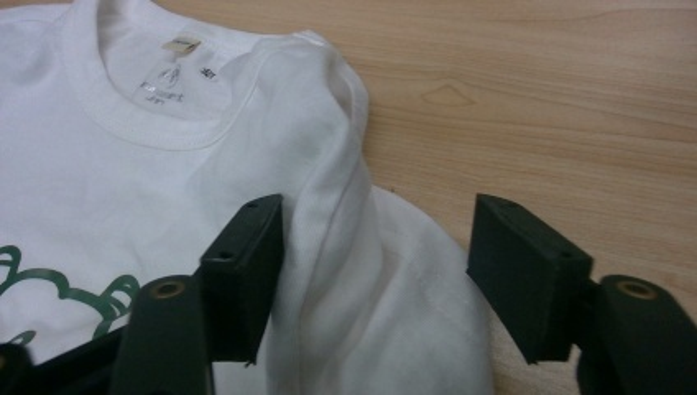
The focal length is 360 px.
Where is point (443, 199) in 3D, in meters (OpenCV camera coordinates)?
(0.034, 0.001, 0.128)

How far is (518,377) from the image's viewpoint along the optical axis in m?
0.103

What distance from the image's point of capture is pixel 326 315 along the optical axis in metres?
0.082

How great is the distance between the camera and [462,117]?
0.143m

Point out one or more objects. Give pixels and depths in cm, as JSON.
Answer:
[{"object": "collar", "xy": [140, 124], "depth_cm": 15.7}]

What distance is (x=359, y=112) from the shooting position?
0.143 meters

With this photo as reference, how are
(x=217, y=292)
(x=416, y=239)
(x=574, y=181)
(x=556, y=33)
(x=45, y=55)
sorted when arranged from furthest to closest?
(x=45, y=55)
(x=556, y=33)
(x=574, y=181)
(x=416, y=239)
(x=217, y=292)

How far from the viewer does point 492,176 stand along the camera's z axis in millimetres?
130

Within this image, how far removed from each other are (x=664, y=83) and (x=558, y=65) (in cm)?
3.9

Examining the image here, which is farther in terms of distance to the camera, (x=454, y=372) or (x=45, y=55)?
(x=45, y=55)

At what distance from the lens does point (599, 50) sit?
150 mm

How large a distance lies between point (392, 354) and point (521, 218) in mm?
43

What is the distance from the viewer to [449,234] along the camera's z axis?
0.399 ft

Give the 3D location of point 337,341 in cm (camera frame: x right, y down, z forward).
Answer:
(-0.2, 3.3, 8.3)

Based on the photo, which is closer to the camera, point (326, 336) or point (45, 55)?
point (326, 336)

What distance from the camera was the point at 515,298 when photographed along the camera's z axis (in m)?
0.075

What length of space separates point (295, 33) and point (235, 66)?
33mm

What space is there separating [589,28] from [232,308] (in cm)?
18.3
